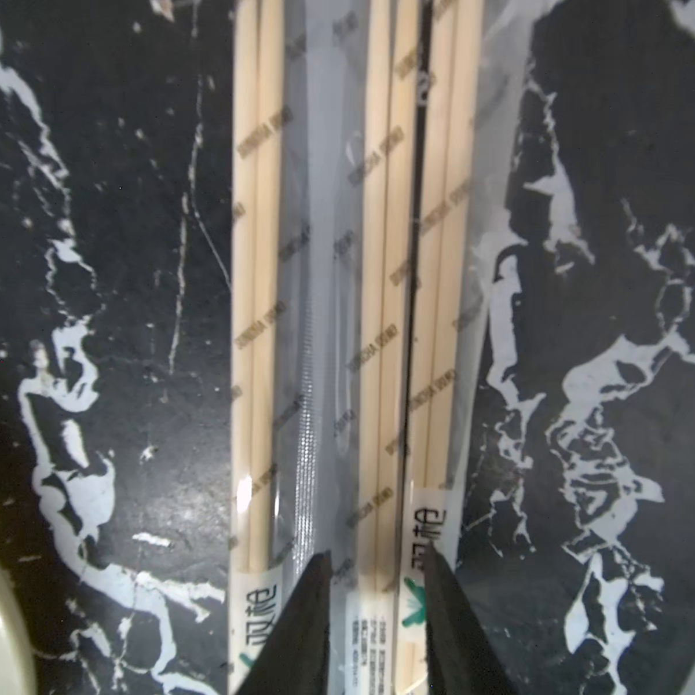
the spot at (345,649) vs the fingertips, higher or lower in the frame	lower
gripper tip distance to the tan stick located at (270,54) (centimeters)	11.0
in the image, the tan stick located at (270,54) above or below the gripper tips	above
